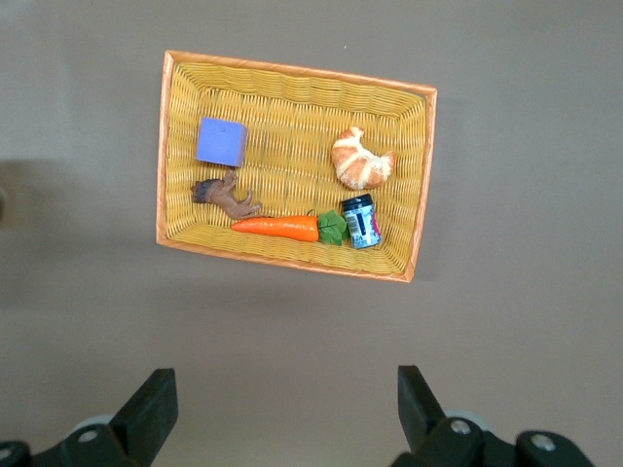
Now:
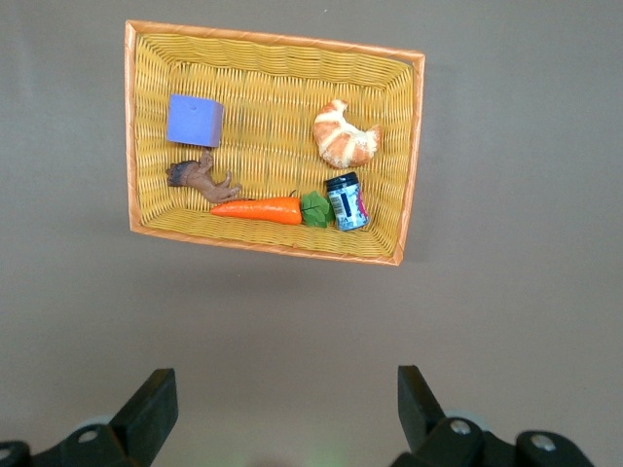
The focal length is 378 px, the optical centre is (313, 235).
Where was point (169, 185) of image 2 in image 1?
[193, 201]
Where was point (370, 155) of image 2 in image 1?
[384, 178]
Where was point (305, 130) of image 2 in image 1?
[323, 154]
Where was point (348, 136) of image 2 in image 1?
[364, 160]
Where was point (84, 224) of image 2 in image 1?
[108, 236]
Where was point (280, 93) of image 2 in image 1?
[301, 119]
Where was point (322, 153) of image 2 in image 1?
[340, 175]
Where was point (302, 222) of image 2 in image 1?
[318, 239]
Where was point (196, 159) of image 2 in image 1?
[219, 177]
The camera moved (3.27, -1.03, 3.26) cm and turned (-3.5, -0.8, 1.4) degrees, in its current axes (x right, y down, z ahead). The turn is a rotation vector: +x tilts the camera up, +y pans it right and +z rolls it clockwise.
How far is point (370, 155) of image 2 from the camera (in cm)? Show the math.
In image 1: (384, 178)
Lens distortion: small
Corrected for the turn = (384, 178) rotated by (3.5, 0.8, -1.4) degrees = (389, 152)
Parallax in x = 389 - 370 = 19 px
Pixels from centre = 389 - 313 = 76 px
Depth = (focal length * move right - pixels from centre * move ahead) / parallax = (378 * 3.27 - 76 * 3.26) / 19 = (1236.06 - 247.76) / 19 = 988.3 / 19 = 52.0 cm
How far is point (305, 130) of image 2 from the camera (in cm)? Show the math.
In image 1: (323, 154)
Lens distortion: small
Corrected for the turn = (323, 154) rotated by (3.5, 0.8, -1.4) degrees = (326, 129)
Parallax in x = 326 - 305 = 21 px
Pixels from centre = 326 - 313 = 13 px
Depth = (focal length * move right - pixels from centre * move ahead) / parallax = (378 * 3.27 - 13 * 3.26) / 21 = (1236.06 - 42.38) / 21 = 1193.68 / 21 = 56.8 cm
